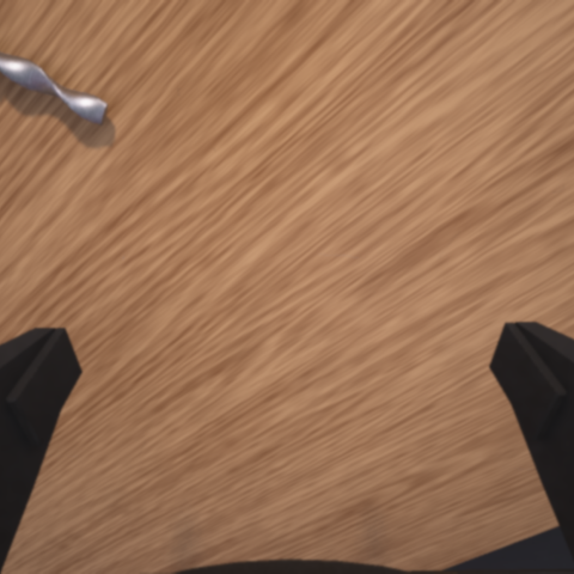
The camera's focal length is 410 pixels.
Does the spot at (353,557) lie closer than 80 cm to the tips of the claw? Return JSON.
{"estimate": true}
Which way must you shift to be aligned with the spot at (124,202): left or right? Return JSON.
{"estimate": "left"}
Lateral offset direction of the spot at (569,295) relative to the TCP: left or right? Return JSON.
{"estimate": "right"}
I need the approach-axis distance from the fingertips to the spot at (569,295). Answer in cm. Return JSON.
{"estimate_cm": 11.9}
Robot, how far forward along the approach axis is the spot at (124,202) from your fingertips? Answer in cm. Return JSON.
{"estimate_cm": 11.6}
